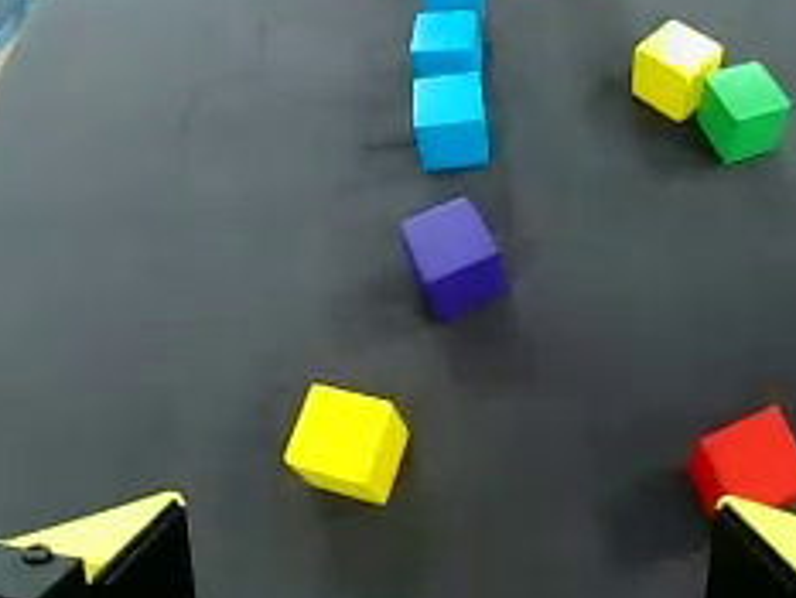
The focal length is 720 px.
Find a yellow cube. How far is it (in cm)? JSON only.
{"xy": [350, 435], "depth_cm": 23.1}
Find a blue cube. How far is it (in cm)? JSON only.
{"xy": [449, 100], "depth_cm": 30.9}
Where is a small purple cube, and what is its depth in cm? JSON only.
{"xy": [456, 254], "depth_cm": 26.5}
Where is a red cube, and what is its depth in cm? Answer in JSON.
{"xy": [749, 459], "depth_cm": 20.8}
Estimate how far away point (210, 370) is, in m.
0.284
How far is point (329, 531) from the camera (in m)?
0.241
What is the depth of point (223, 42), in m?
0.406
